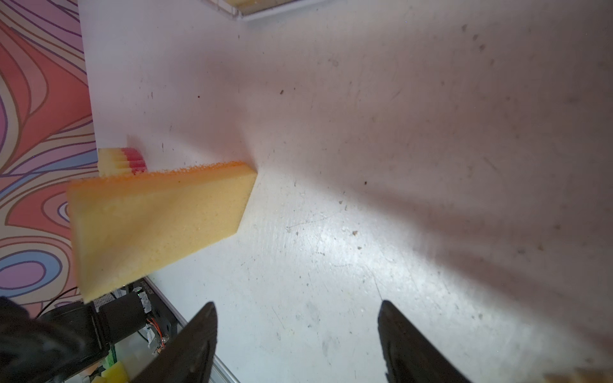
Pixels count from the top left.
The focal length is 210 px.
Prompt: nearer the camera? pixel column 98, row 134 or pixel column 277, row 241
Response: pixel column 277, row 241

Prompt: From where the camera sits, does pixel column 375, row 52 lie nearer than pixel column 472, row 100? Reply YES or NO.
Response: NO

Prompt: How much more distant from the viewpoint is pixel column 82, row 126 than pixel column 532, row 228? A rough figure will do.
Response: 16in

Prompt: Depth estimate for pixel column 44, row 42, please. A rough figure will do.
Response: 17in

